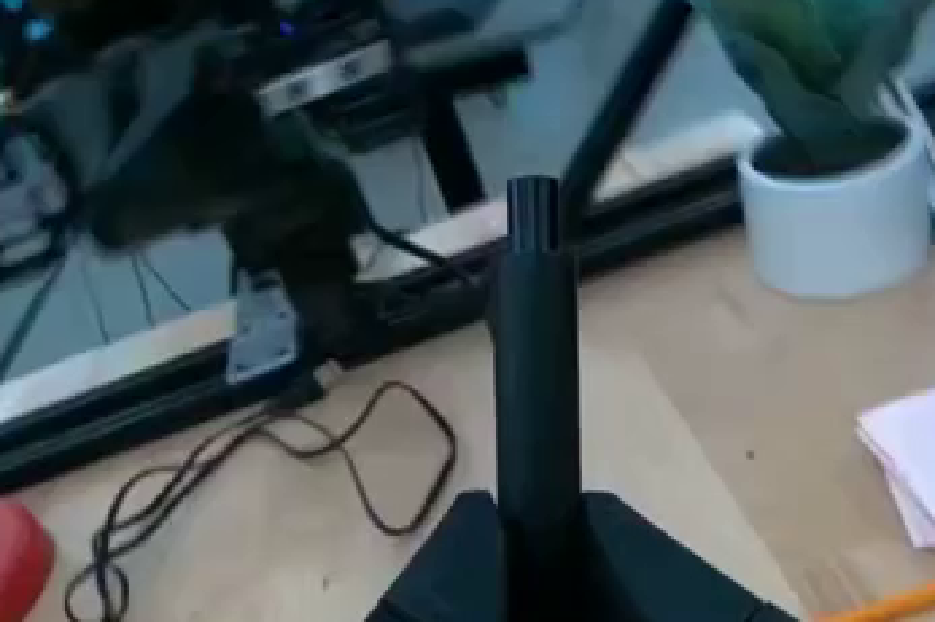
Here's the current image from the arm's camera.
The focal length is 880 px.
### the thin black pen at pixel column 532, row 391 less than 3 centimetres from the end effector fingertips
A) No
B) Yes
B)

